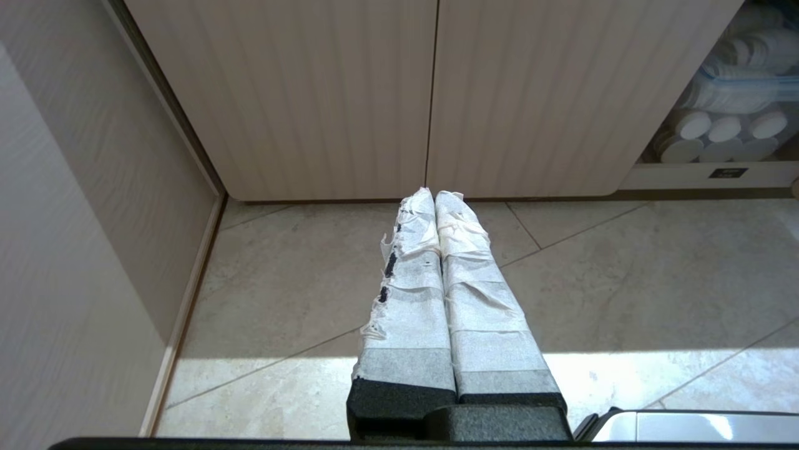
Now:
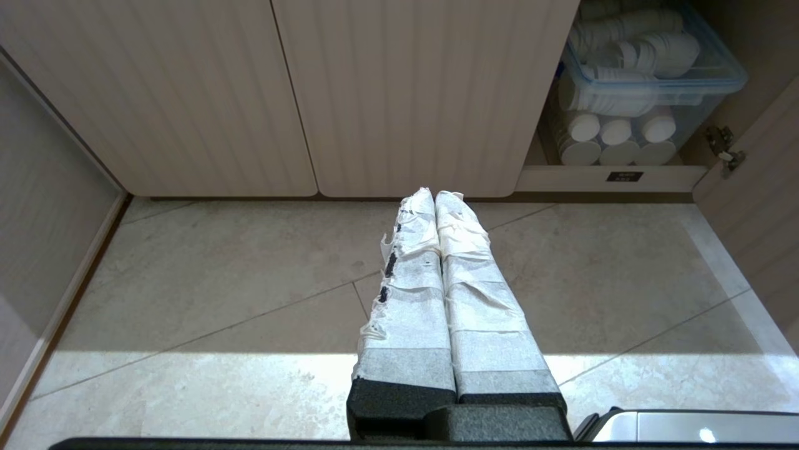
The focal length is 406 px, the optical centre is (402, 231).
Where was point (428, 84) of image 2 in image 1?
[568, 84]
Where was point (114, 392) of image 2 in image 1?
[247, 399]
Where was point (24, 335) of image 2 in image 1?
[158, 343]
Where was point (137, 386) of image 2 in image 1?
[270, 393]
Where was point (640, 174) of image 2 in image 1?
[744, 170]
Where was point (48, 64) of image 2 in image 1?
[192, 70]
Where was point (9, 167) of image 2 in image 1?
[145, 174]
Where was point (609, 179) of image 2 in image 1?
[712, 175]
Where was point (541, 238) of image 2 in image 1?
[643, 235]
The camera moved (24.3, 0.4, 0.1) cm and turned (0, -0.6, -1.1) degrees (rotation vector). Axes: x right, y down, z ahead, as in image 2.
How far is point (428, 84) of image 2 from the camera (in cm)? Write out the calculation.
Match in image 1: (568, 84)
Lens distortion: small
Without the rotation = (568, 84) rotated by (0, 0.6, 1.1) degrees = (576, 87)
Shift in x = 576 − 428 = 148 px
Pixels from centre = 576 − 402 = 174 px
Depth = (focal length × move right − pixels from centre × move ahead) / shift = (406 × 24.3 − 174 × 0.1) / 148 = (9865.8 − 17.4) / 148 = 9848.4 / 148 = 66.5 cm
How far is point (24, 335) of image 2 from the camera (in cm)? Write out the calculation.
Match in image 1: (158, 343)
Lens distortion: small
Without the rotation = (158, 343) rotated by (0, 0.6, 1.1) degrees = (162, 338)
Shift in x = 162 − 24 = 138 px
Pixels from centre = 162 − 402 = -240 px
Depth = (focal length × move right − pixels from centre × move ahead) / shift = (406 × 24.3 − (-240) × 0.1) / 138 = (9865.8 − (-24)) / 138 = 9889.8 / 138 = 71.7 cm
